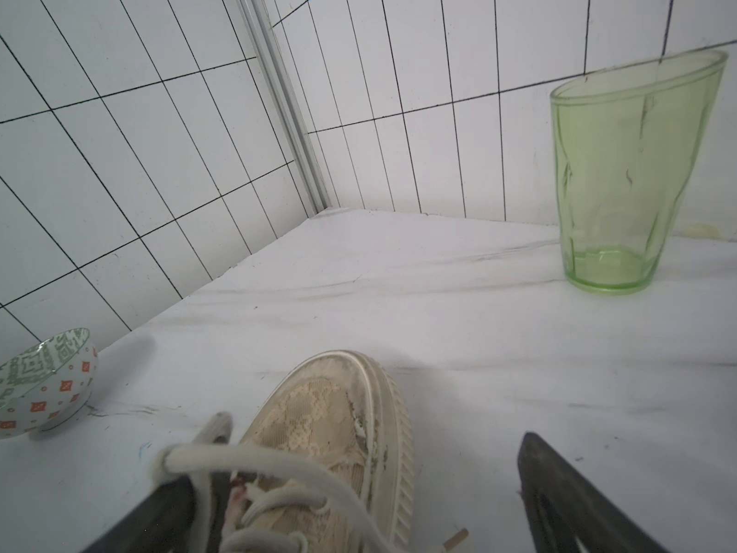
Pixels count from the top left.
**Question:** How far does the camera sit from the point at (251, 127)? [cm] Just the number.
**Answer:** 55.0

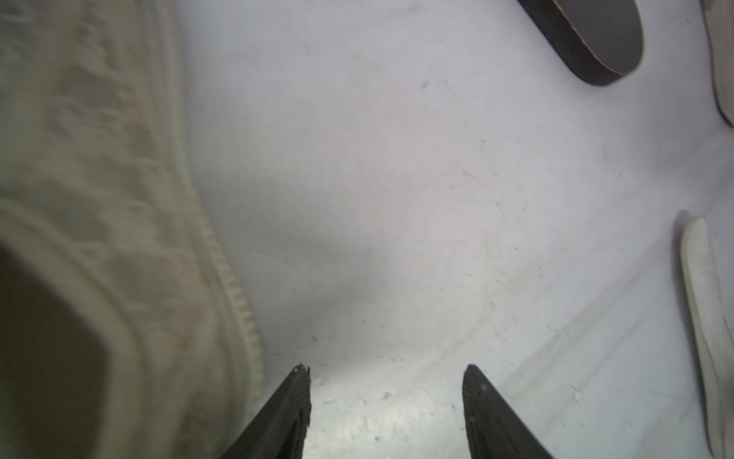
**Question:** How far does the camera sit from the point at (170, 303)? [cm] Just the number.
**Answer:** 10.6

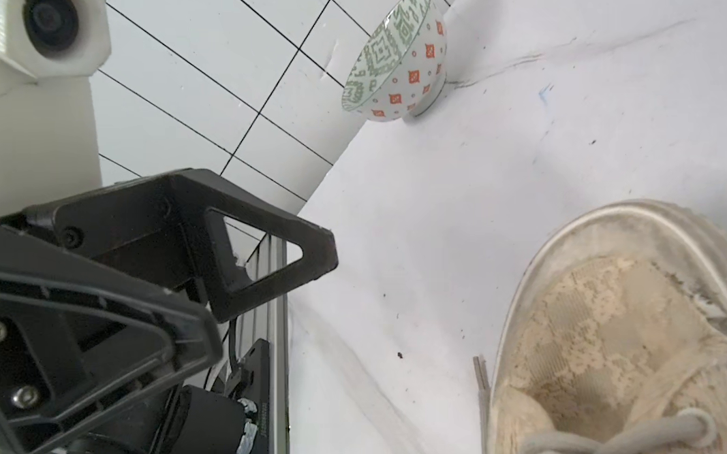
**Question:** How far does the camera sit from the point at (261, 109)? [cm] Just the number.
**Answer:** 57.1

